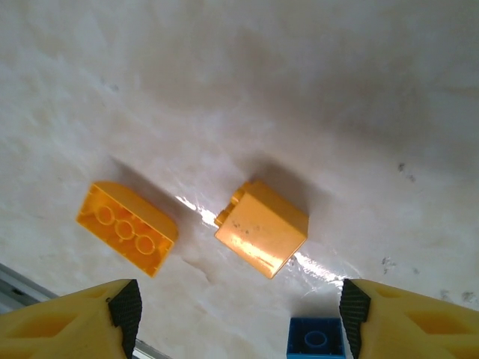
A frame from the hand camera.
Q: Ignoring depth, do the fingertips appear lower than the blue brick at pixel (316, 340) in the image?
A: No.
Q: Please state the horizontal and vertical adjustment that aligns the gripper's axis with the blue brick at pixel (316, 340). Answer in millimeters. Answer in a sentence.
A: Aiming the tool tip at the blue brick at pixel (316, 340) without moving forward requires 44 millimeters right and 83 millimeters down.
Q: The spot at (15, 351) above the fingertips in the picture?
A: No.
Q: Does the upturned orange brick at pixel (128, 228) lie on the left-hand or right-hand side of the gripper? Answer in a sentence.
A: Measured against the claw, the upturned orange brick at pixel (128, 228) lies left.
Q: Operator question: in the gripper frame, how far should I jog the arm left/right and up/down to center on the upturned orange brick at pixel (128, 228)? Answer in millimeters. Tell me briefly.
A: Shift 70 millimeters left and 33 millimeters down.
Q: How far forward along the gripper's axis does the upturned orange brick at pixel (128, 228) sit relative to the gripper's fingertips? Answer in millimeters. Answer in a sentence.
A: Depth-wise, along the approach, the upturned orange brick at pixel (128, 228) lies in front of the fingers by 85 millimeters.
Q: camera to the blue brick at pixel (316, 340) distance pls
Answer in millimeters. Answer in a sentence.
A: The photo places the blue brick at pixel (316, 340) at a depth of 169 millimeters.
